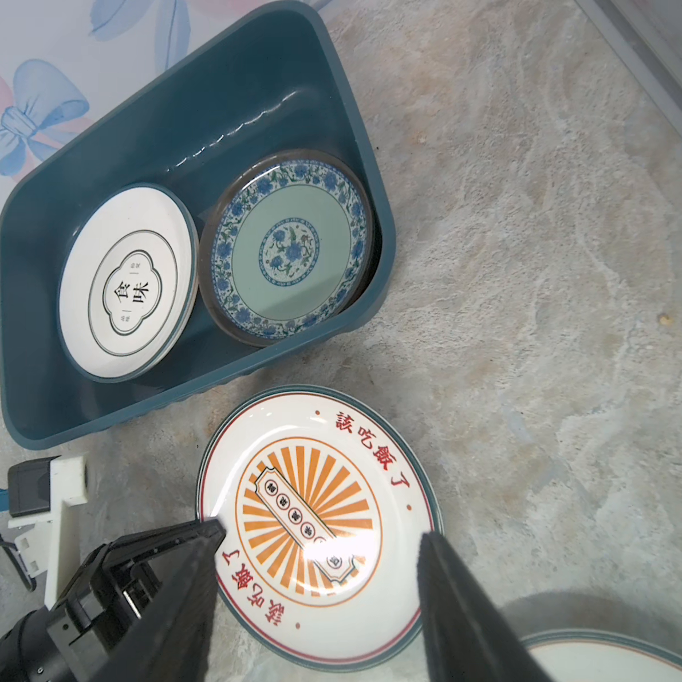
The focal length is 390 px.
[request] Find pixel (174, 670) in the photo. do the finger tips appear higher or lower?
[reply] Higher
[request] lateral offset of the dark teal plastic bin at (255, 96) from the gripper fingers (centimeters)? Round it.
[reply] Left 4 centimeters
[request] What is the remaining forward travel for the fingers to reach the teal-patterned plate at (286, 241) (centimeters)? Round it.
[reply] 25 centimeters
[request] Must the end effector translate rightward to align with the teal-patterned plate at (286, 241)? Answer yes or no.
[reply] No
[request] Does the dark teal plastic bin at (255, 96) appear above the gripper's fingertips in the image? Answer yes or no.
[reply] Yes
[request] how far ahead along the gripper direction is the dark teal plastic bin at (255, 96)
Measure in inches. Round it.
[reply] 13 inches
